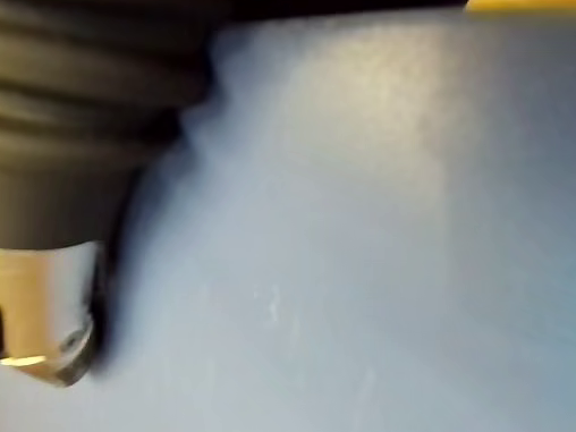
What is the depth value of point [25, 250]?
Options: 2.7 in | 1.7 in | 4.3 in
4.3 in

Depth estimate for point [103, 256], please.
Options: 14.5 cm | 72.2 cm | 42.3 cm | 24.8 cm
14.5 cm

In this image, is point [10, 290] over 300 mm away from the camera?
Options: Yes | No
No

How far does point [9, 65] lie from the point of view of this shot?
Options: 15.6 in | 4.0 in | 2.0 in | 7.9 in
4.0 in

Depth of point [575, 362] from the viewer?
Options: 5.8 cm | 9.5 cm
9.5 cm

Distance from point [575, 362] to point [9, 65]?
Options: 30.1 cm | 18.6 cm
18.6 cm

